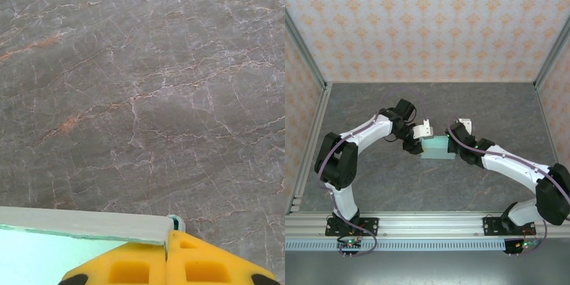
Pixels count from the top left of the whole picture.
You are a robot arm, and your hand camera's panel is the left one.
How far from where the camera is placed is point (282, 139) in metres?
0.213

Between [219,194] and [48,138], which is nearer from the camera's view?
[219,194]

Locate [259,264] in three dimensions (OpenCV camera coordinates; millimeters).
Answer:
(86, 91, 188)

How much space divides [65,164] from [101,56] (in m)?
0.112

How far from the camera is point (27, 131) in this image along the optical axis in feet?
0.848

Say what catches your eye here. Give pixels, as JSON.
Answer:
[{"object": "box", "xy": [50, 221]}]

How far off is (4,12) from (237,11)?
10.03 inches

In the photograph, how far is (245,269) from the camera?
63 millimetres

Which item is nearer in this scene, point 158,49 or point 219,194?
point 219,194

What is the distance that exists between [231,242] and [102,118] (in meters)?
0.153

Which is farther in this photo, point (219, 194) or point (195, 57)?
point (195, 57)

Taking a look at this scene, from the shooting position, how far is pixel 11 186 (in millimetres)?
244

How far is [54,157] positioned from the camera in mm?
245

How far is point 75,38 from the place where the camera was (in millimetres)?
284

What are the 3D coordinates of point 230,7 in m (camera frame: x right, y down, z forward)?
(0.089, -0.138, 0.264)

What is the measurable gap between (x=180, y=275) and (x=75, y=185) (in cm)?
18.2

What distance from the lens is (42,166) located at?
0.244 metres

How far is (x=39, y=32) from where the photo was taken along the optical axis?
0.966ft
